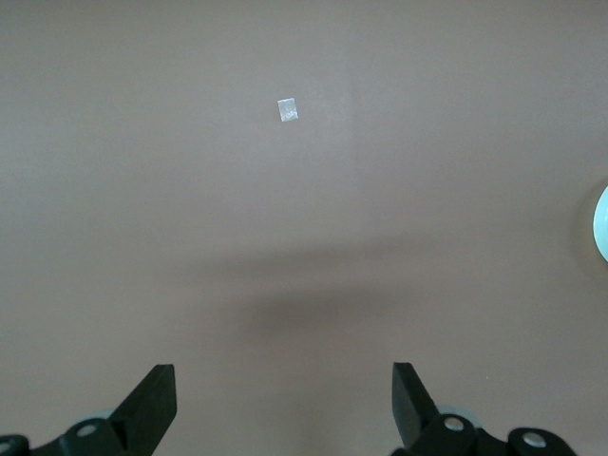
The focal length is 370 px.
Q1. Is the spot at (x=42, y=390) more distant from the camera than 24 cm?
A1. yes

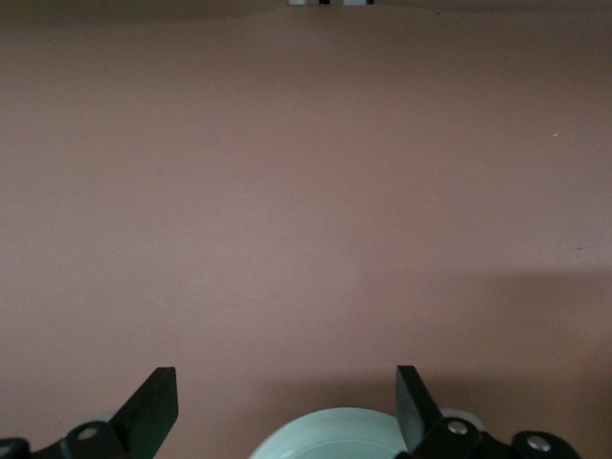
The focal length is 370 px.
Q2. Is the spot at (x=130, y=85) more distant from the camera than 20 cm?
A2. yes

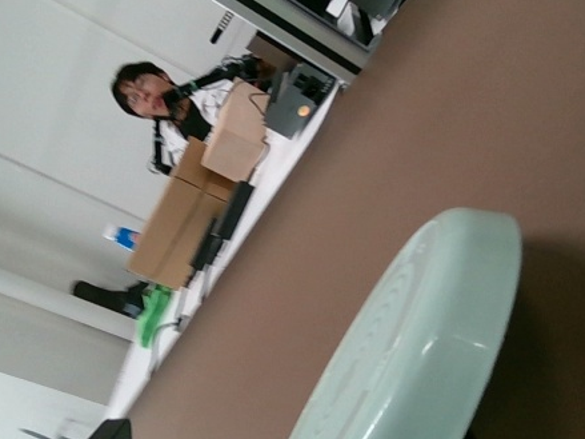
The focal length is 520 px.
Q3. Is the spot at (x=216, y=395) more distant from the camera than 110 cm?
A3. no

